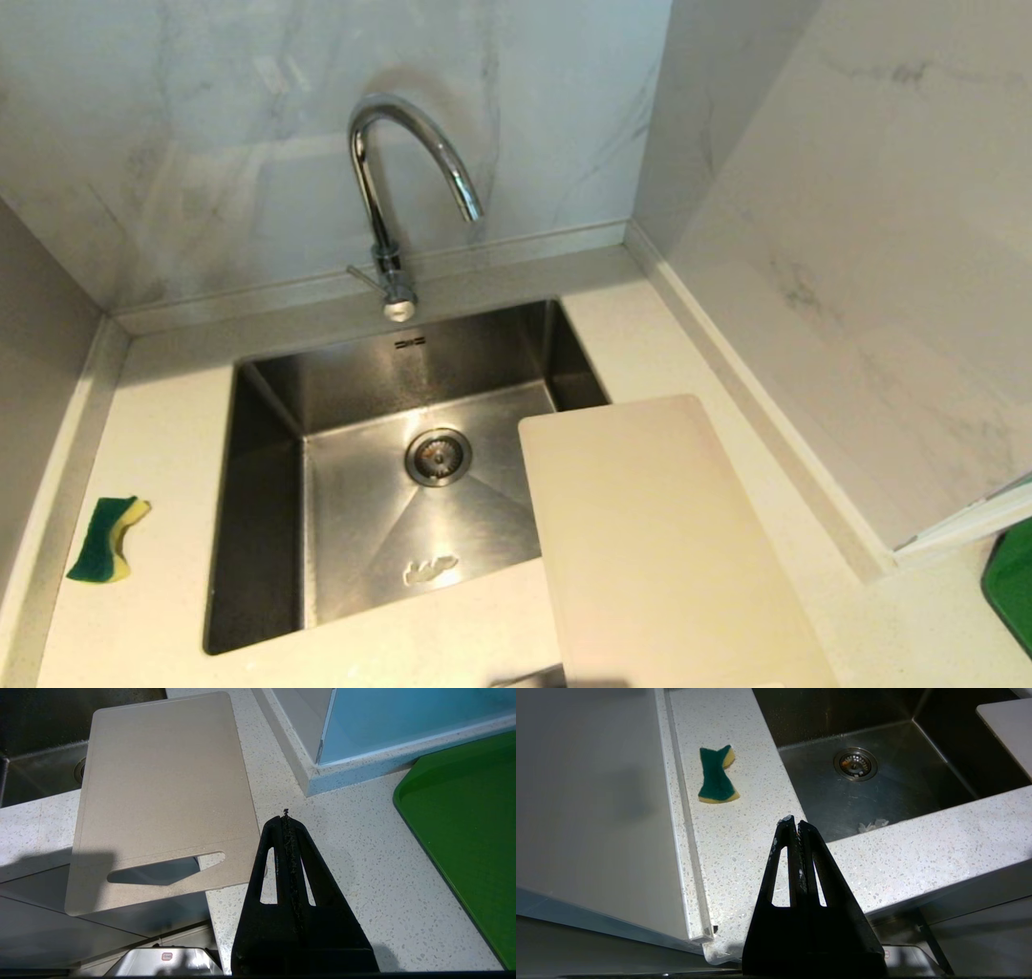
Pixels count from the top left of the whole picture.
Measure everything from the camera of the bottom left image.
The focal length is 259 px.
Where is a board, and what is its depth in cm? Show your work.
Location: (161, 797)
Endpoints: (77, 814), (248, 783)
Apparent size = sqrt((248 - 77)**2 + (814 - 783)**2) = 174 px
Actual size ~ 25.7 cm
Depth = focal length * actual size / apparent size = 259 * 25.7 / 174 = 38.3 cm
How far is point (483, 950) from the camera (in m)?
0.28
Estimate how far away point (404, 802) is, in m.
0.37
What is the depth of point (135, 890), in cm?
31.9
